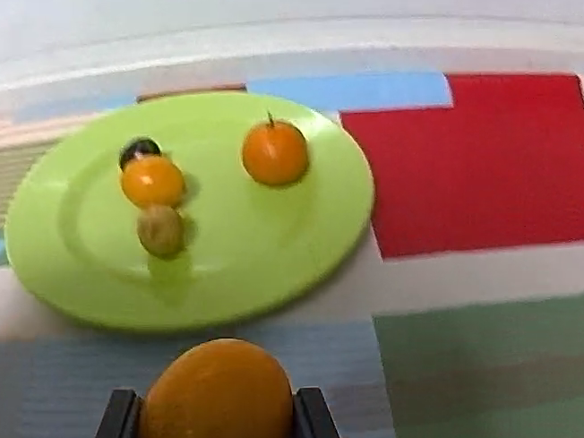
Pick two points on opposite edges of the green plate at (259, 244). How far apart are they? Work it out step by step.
Physical size ≈ 21.1 cm
Edges: (6, 242), (371, 181)
Size in pixels = √((371 − 6)² + (242 − 181)²) = 370 px
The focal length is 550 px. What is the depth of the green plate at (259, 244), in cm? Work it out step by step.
Distance = focal length × physical size / size in pixels = 550 × 21.1 / 370 = 31.4 cm
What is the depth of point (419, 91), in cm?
37.9
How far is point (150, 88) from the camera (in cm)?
40.8
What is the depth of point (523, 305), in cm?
24.7
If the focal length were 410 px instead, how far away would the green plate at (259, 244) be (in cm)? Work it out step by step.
Distance = focal length × physical size / size in pixels = 410 × 21.1 / 370 = 23.4 cm
